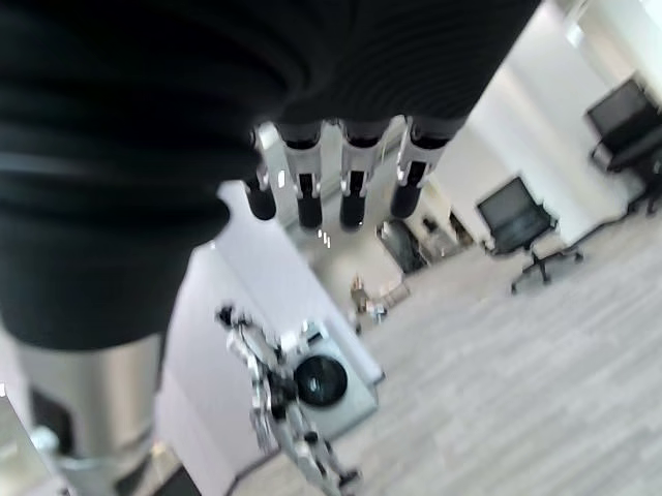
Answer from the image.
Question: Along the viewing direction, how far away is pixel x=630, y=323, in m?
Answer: About 1.336 meters.

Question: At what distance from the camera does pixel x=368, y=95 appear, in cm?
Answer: That's 7.9 centimeters.

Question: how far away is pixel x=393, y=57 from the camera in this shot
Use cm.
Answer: Around 6.8 centimeters.

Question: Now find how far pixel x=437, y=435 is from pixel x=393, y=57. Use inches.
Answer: Somewhere around 66.6 inches.

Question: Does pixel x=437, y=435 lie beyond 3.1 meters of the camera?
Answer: No.

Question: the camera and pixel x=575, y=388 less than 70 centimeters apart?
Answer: No.

